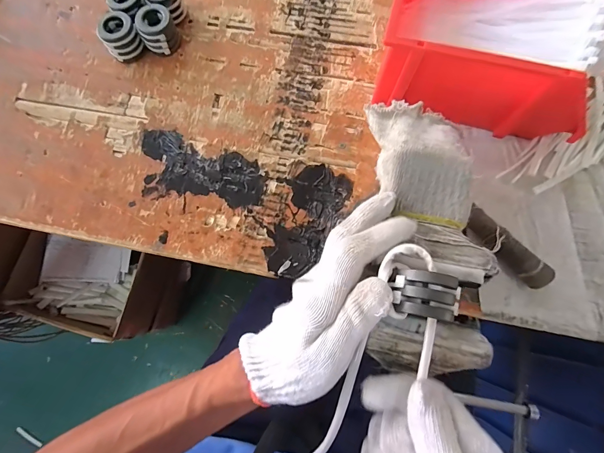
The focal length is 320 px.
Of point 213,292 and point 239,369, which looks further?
point 213,292

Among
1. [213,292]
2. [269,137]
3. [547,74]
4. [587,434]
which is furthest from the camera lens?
[213,292]

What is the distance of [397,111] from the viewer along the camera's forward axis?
339 millimetres

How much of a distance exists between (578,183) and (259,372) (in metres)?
0.442

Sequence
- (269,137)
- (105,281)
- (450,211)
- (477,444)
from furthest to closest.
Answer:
(105,281), (269,137), (450,211), (477,444)

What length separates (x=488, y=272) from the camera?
256 mm

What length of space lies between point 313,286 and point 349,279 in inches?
1.18

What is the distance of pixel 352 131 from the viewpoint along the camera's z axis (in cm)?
42.4

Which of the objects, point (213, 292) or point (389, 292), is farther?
point (213, 292)

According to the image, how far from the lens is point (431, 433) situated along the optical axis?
7.96 inches

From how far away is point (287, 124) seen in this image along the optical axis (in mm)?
427

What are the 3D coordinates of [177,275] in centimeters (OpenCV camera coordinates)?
(-41.1, 16.2, 103.1)

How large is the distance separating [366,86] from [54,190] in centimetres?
43.9

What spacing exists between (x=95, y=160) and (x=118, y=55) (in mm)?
151

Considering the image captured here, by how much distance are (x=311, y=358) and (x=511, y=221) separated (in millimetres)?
320

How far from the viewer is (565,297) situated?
0.377 meters

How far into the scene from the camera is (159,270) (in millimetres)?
898

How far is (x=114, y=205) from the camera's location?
0.402m

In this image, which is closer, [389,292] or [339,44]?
[389,292]

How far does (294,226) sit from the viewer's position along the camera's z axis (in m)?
0.393

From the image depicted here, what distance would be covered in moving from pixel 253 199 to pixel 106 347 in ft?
3.484

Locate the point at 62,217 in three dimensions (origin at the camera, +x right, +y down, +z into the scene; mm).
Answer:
(-309, -11, 398)

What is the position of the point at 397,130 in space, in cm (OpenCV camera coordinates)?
(9.3, -9.4, 31.9)
